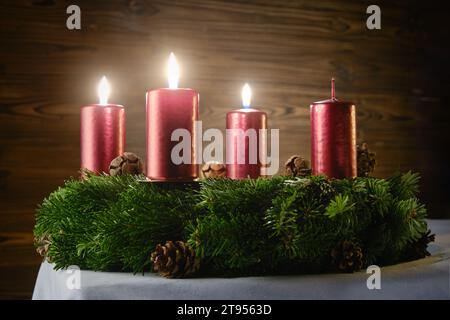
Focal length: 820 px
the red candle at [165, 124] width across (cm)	4.5
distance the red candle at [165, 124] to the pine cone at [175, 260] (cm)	13.1
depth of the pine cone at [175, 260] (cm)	70.9
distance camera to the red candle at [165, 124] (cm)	76.3
